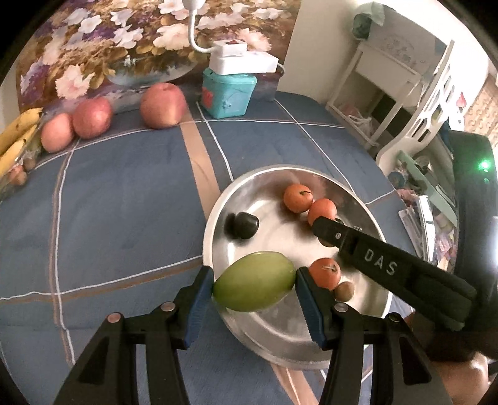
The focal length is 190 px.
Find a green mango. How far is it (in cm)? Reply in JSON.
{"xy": [254, 282], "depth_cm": 9.7}
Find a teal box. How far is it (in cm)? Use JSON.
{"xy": [227, 94], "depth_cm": 26.1}
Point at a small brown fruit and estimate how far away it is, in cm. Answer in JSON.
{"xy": [344, 291], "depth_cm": 17.9}
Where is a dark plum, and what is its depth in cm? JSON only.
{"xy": [243, 224], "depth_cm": 18.7}
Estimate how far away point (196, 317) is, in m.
0.077
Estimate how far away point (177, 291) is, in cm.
15.5
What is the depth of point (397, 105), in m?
0.319
